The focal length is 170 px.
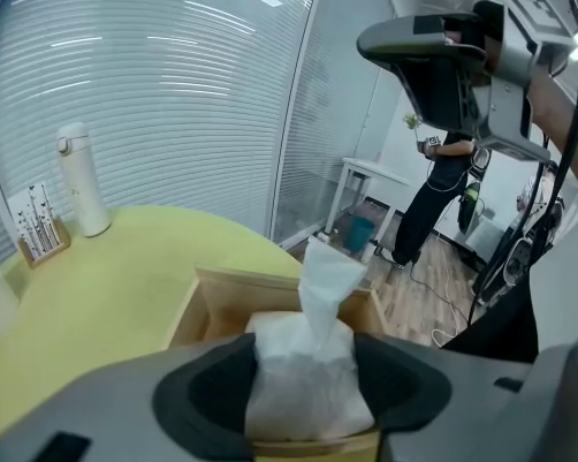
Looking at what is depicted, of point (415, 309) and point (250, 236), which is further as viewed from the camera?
point (415, 309)

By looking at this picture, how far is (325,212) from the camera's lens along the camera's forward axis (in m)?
1.56

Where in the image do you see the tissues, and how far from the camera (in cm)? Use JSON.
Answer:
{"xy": [309, 342], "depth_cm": 7.8}

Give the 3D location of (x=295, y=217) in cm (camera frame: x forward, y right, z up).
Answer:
(117.8, 4.2, 9.5)

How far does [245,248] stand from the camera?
26.7 centimetres

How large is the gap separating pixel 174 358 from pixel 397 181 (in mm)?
1299

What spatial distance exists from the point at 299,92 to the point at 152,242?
2.619ft

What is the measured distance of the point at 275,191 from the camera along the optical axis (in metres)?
0.88

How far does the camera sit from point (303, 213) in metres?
1.24

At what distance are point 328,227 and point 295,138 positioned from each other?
3.059ft

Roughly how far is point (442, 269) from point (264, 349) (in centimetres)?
209.8

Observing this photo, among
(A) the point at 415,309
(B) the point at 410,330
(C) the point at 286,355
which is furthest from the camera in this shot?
(A) the point at 415,309

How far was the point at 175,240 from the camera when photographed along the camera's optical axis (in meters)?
0.26

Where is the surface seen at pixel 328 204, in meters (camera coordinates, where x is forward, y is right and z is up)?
(1.526, 0.354, 0.243)

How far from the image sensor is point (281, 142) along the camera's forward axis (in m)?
0.74

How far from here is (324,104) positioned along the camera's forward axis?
0.82 metres

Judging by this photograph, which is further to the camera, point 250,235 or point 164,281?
point 250,235

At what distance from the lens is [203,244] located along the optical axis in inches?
10.20
